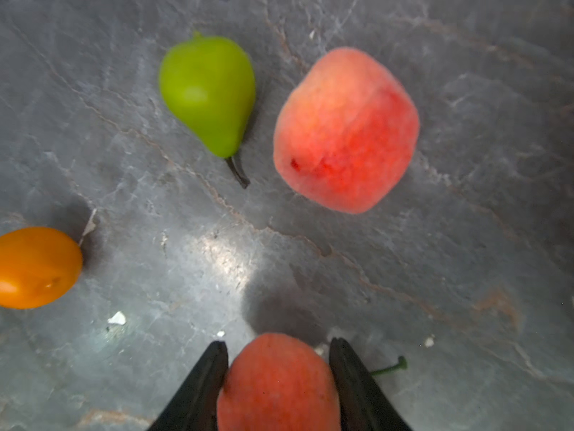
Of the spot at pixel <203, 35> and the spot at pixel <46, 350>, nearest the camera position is the spot at pixel <203, 35>.
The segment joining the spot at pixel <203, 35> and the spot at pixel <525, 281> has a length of 15.3 centimeters.
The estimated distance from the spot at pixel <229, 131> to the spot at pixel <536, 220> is 11.5 centimeters.
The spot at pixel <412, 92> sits 9.0 centimeters from the camera.
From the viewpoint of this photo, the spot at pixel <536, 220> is 9.2 centimeters away.
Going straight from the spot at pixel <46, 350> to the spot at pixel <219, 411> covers 12.7 centimeters.
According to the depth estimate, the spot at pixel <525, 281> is 9.6 centimeters from the camera.
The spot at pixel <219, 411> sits 7.7 centimeters from the camera.
